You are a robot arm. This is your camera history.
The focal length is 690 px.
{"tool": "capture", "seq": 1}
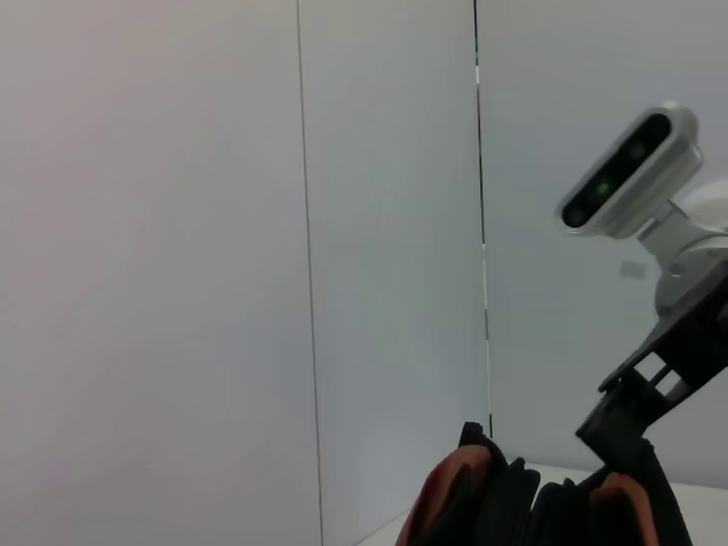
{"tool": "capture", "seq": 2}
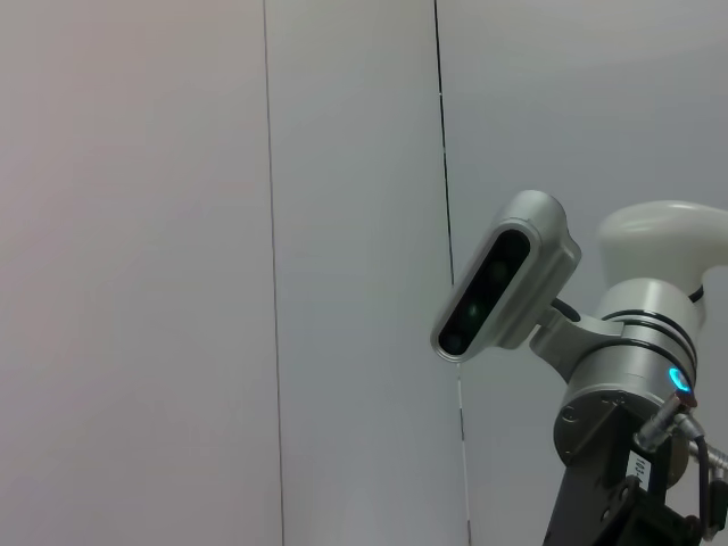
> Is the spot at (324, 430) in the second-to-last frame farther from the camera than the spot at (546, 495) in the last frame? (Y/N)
N
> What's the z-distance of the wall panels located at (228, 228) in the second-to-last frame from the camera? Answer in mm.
roughly 536 mm
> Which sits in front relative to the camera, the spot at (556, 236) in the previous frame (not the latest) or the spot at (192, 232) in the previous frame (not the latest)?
the spot at (192, 232) in the previous frame (not the latest)
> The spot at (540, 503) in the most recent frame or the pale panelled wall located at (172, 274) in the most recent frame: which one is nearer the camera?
the pale panelled wall located at (172, 274) in the most recent frame
